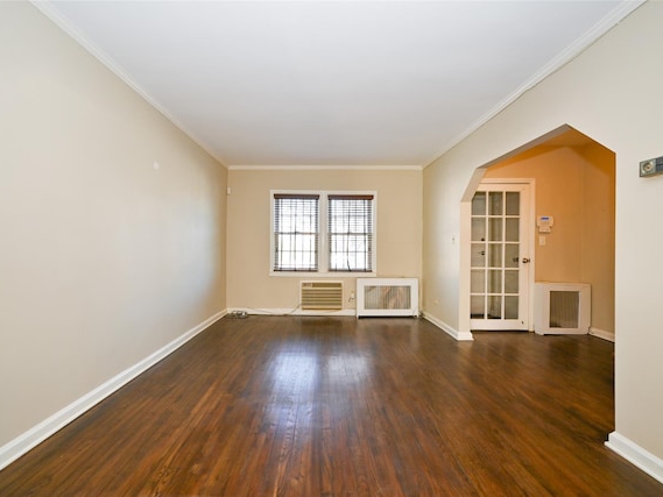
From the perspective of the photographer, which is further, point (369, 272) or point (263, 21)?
point (369, 272)

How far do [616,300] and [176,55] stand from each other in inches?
138

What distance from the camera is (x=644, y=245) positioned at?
1.83 metres

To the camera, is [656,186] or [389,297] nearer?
[656,186]

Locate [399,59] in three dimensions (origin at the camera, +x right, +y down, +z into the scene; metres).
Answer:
(0.52, -1.47, 2.45)

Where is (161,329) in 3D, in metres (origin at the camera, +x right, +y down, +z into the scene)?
(-1.87, 0.89, 3.34)

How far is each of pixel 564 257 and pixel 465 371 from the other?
2900 millimetres

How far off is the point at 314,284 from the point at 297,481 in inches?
160

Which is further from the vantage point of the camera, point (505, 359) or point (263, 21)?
point (505, 359)

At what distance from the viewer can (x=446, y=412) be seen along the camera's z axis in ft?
7.72

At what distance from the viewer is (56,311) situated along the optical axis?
6.46ft

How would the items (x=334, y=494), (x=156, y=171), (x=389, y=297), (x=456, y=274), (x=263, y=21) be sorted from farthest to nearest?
1. (x=389, y=297)
2. (x=456, y=274)
3. (x=156, y=171)
4. (x=263, y=21)
5. (x=334, y=494)

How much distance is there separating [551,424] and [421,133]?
330 centimetres

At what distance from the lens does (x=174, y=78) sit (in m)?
2.69

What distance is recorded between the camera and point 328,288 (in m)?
5.61

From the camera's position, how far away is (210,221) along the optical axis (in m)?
4.80

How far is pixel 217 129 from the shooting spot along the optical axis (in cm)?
386

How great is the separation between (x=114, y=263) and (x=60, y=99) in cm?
124

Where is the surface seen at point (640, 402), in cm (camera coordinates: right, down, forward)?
(176, 88, 185)

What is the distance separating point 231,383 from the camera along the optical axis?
2.76 meters

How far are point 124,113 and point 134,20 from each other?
0.91 metres

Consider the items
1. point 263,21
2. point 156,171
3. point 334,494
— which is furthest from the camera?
point 156,171

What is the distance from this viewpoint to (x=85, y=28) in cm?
206
